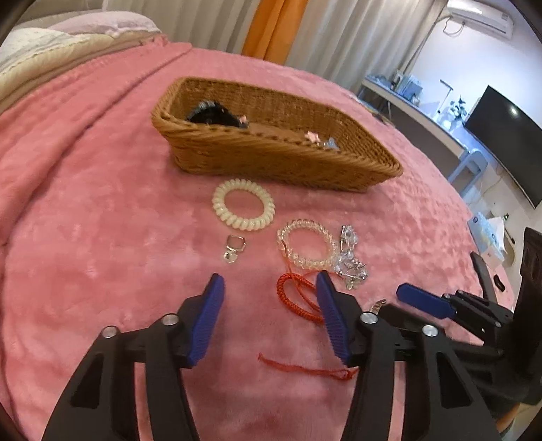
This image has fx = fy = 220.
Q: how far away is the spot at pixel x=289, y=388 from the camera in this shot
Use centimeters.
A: Depth: 9.7 centimeters.
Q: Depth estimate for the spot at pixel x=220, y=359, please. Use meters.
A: About 0.100 meters.
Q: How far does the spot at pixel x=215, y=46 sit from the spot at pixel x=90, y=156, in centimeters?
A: 186.7 centimeters
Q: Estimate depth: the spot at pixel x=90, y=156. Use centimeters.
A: Roughly 16.2 centimeters from the viewpoint.
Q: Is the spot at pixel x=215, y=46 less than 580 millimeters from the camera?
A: no
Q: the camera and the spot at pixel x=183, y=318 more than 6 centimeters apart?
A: yes
